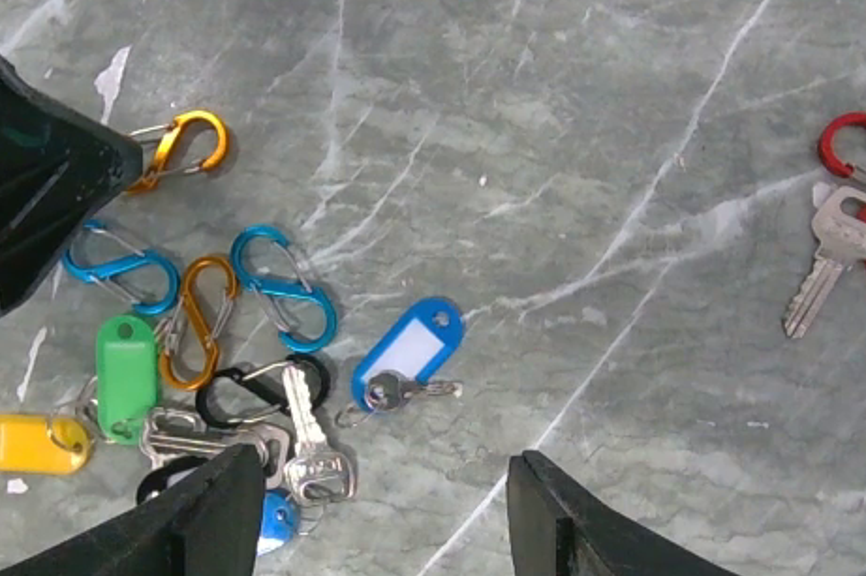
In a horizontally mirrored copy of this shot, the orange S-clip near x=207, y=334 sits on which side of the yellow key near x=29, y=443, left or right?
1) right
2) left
2
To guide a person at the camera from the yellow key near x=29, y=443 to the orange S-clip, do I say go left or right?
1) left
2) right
2
